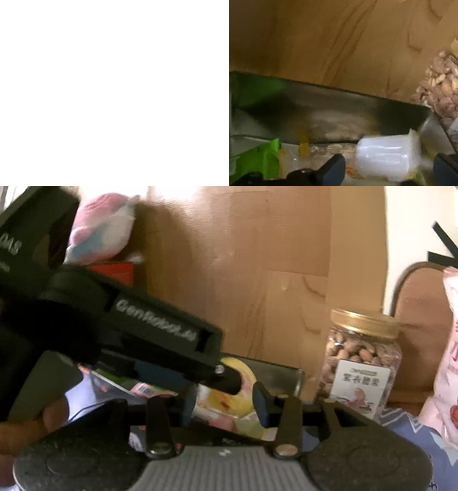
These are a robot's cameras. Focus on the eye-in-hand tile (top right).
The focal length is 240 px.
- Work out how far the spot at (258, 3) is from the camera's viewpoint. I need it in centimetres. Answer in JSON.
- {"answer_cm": 23.3}
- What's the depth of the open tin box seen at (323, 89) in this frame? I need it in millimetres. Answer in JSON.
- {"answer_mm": 206}
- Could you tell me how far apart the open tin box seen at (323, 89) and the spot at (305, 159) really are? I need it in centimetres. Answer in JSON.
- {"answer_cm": 7.1}
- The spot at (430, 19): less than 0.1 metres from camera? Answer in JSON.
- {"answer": false}
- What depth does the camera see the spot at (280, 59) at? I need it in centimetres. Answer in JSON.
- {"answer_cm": 28.4}
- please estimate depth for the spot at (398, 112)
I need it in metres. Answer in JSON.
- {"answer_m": 0.229}
